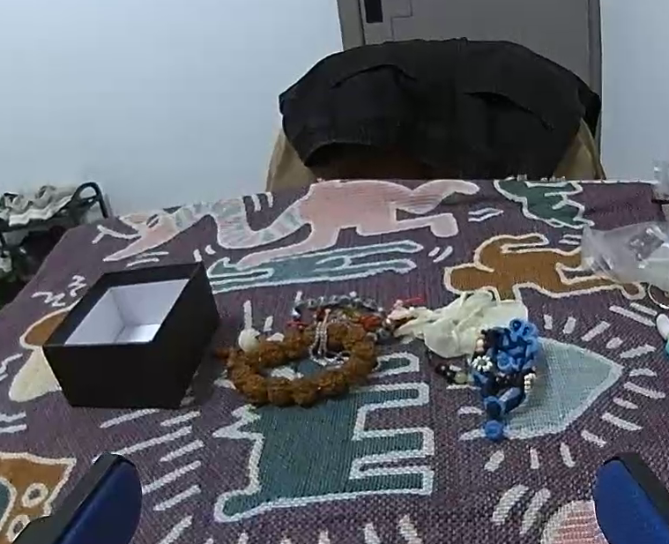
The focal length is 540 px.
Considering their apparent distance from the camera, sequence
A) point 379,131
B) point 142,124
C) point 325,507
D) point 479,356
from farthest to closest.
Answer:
point 142,124 → point 379,131 → point 479,356 → point 325,507

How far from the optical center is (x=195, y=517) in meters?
0.286

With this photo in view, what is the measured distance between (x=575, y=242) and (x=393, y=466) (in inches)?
12.55

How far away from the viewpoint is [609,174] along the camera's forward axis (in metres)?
1.713

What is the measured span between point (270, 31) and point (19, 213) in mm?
1152

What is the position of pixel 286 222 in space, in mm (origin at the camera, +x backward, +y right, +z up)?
(-638, -56, 58)

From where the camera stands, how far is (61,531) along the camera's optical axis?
78 mm

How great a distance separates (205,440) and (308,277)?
0.703 ft

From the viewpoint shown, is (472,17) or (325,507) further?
(472,17)

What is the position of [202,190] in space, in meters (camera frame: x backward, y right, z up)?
(-2.001, -0.500, 0.312)

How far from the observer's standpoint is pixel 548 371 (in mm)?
349

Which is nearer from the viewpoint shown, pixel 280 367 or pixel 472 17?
pixel 280 367

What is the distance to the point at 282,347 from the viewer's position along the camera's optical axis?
1.322 feet

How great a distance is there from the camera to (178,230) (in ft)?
2.208

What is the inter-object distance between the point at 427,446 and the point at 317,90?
660 millimetres

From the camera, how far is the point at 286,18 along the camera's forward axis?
1679mm

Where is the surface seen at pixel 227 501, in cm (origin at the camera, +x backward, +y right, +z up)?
(-29.4, -6.4, -13.3)

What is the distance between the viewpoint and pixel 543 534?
239 millimetres

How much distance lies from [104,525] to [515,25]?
6.164 feet

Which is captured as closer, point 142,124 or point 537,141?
point 537,141

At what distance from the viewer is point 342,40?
1701 mm

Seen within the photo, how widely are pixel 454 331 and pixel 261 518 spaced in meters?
0.190

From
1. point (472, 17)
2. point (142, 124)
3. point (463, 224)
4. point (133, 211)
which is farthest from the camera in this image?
point (133, 211)
